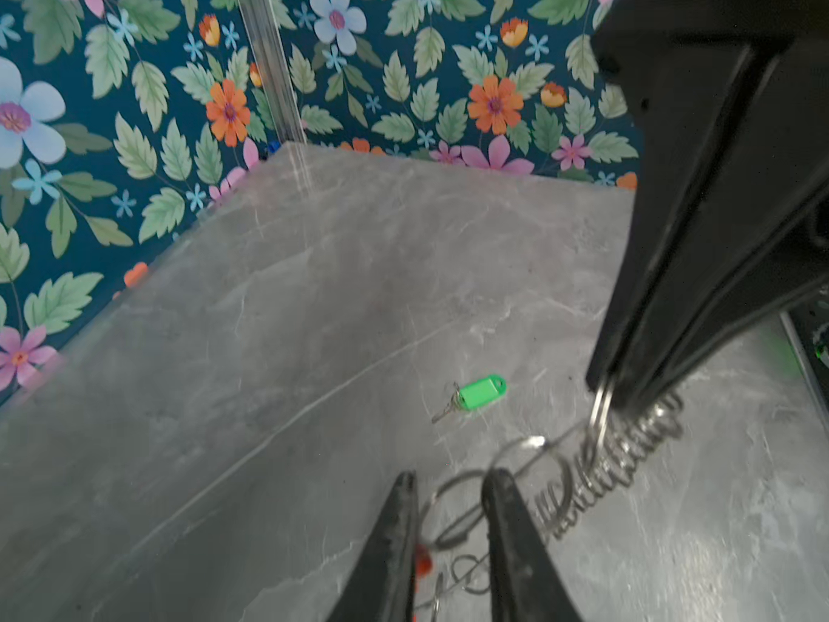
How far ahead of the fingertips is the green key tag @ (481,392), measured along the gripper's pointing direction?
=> 223mm
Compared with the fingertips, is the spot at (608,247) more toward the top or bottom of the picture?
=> top
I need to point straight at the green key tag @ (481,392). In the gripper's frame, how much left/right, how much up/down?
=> right: 27mm / down: 181mm
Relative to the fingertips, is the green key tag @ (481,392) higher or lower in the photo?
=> higher
